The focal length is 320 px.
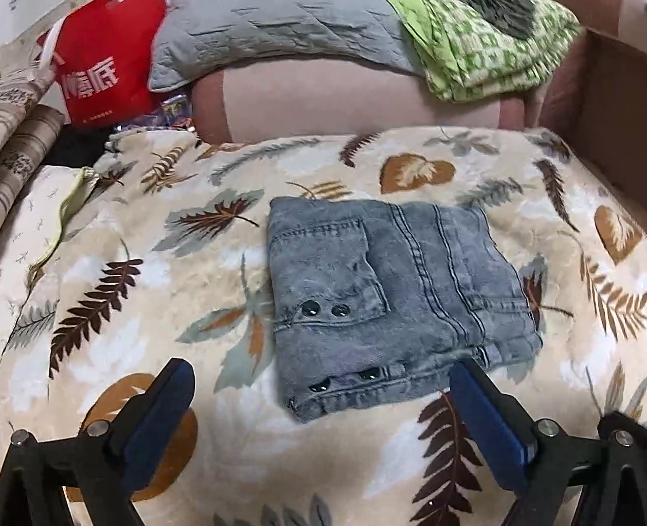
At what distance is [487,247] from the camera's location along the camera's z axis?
0.298 m

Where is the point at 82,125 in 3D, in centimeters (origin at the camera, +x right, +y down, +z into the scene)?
(-61.0, -35.5, 57.1)

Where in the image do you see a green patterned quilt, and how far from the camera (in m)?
(486, 37), 0.450 m

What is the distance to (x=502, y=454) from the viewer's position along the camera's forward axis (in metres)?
0.063

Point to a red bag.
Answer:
(111, 58)

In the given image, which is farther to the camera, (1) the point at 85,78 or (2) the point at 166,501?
(1) the point at 85,78

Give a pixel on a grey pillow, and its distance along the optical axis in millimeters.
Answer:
(270,17), 491 millimeters

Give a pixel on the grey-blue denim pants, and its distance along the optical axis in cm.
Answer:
(394,300), 24.4 cm

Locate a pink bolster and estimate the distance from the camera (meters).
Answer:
(353, 99), 0.607 meters

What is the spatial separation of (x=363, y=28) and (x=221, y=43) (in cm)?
29.2

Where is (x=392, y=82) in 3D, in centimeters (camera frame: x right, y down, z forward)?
(14.7, -38.4, 58.3)

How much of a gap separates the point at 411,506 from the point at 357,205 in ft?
0.970

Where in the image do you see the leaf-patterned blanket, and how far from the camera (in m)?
(198,475), 0.183 m

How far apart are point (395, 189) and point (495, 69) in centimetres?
37.8

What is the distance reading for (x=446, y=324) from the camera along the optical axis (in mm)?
226

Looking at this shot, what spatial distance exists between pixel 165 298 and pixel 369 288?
0.218 m

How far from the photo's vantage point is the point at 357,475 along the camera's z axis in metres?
0.185

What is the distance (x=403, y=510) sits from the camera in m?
0.164

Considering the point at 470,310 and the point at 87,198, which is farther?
the point at 87,198

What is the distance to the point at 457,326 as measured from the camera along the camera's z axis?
22.7 cm

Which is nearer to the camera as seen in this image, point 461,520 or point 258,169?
point 461,520

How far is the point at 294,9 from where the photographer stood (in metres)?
0.487

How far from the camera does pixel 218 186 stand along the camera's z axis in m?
0.482
